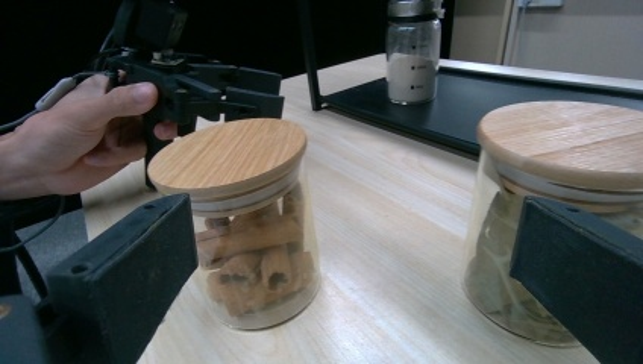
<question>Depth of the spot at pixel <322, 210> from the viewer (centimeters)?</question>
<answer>23.5 centimeters</answer>
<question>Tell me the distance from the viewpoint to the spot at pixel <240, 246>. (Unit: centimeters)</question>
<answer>12.8 centimeters</answer>
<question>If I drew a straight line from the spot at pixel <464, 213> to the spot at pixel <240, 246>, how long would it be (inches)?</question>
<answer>6.0 inches</answer>
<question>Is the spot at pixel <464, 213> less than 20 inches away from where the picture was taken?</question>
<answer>Yes</answer>
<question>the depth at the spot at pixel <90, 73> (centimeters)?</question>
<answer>25.8 centimeters</answer>
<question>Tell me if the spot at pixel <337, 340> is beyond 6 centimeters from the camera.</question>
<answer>Yes</answer>
